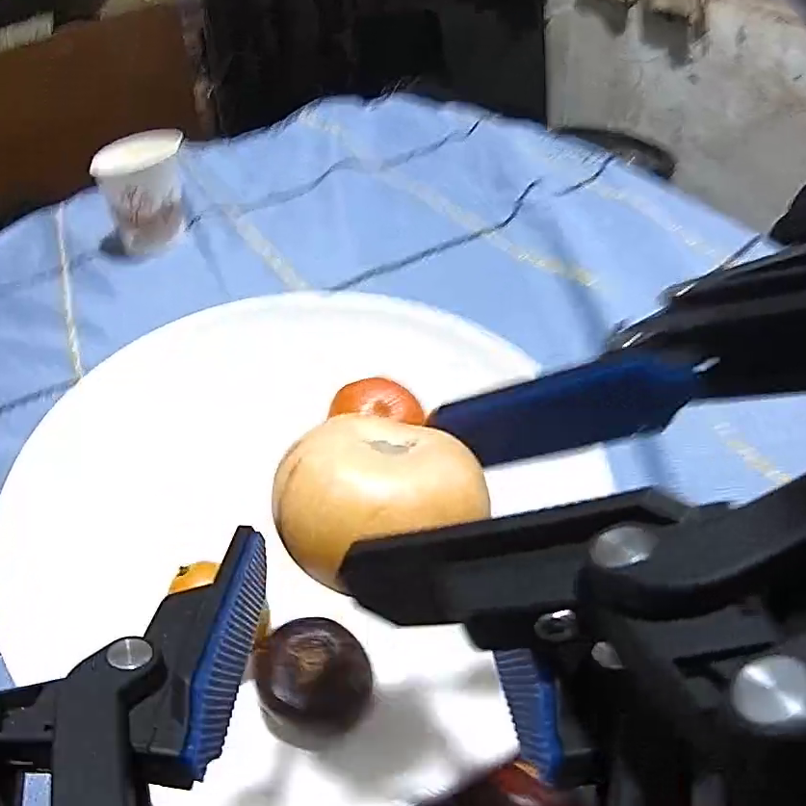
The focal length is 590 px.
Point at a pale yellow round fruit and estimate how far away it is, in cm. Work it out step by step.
Position in the image: (362, 477)
Edges: (279, 532), (459, 442)
Size in pixels = √((459 − 279)² + (532 − 442)²) = 201 px
True size ≈ 3.7 cm
Distance = focal length × true size / size in pixels = 590 × 3.7 / 201 = 10.9 cm
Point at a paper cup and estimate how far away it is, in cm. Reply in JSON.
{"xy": [137, 177], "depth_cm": 39.4}
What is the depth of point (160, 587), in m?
0.225
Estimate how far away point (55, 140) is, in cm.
102.9
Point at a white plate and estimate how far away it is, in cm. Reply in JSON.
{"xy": [147, 463], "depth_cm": 26.9}
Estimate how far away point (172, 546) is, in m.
0.240
